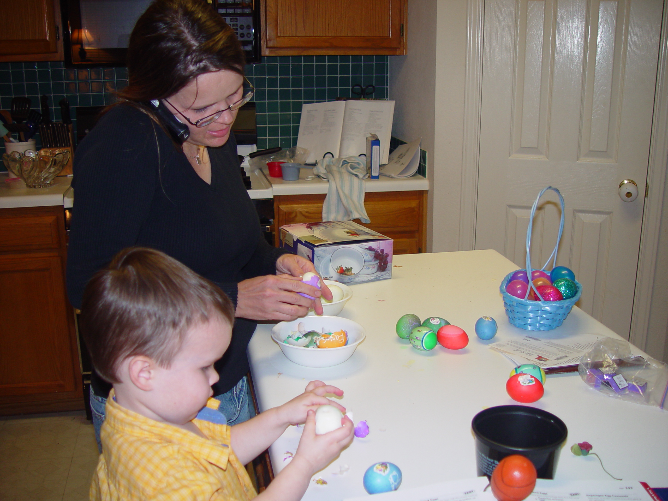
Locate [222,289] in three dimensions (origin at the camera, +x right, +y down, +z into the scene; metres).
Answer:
(-0.21, 0.08, 1.07)

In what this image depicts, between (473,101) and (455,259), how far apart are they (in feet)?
3.27

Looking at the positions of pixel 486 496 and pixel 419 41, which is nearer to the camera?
pixel 486 496

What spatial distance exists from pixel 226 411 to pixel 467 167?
1.69 metres

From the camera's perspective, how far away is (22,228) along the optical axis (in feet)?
7.47

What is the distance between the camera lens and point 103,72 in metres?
2.88

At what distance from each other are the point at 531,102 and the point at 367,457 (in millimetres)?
2010

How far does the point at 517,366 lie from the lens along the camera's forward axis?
1068mm

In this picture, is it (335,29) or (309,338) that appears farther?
(335,29)

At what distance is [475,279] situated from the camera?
1566 mm

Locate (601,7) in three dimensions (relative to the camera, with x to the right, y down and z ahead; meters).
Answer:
(1.09, -0.99, 2.28)

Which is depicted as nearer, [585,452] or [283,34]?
[585,452]

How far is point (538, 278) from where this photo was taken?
4.39ft

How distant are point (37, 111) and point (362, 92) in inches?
66.5

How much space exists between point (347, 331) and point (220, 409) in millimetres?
342

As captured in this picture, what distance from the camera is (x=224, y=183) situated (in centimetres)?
125

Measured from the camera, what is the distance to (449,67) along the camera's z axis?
2400mm

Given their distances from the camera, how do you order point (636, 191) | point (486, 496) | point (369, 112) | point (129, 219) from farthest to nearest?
point (369, 112)
point (636, 191)
point (129, 219)
point (486, 496)

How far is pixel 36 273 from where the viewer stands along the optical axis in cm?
234

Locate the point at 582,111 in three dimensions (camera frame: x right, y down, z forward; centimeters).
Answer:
(106, -59, 238)

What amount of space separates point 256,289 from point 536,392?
562 mm

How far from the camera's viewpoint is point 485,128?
2465 mm

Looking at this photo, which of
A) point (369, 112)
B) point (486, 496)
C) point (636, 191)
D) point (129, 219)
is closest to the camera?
point (486, 496)
